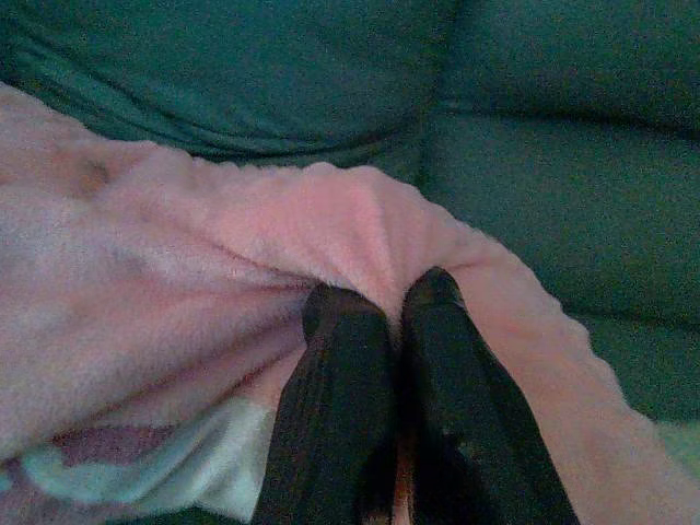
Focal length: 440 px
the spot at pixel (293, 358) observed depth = 10.0 cm
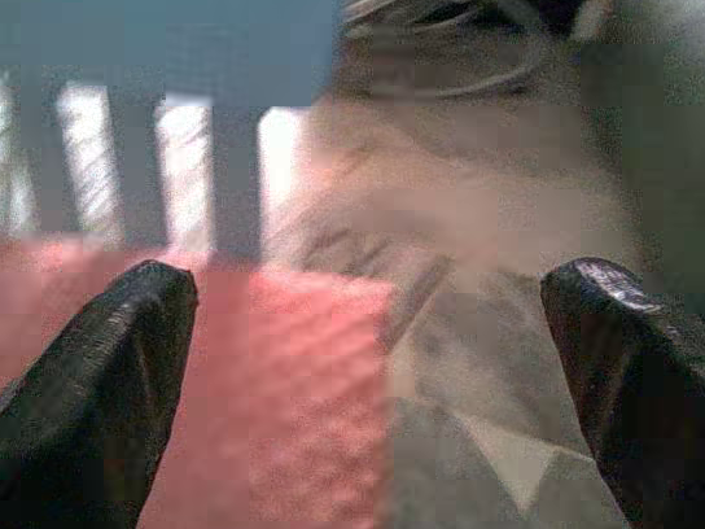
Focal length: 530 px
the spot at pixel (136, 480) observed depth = 7.4 cm
